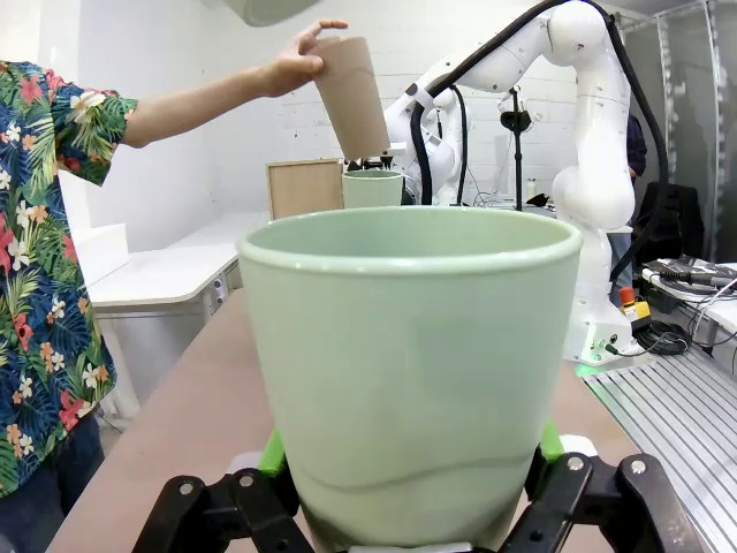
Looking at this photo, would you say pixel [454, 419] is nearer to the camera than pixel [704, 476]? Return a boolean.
True
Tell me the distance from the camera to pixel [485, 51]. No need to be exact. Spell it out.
Sixty-five centimetres.
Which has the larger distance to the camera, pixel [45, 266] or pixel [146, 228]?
Pixel [146, 228].
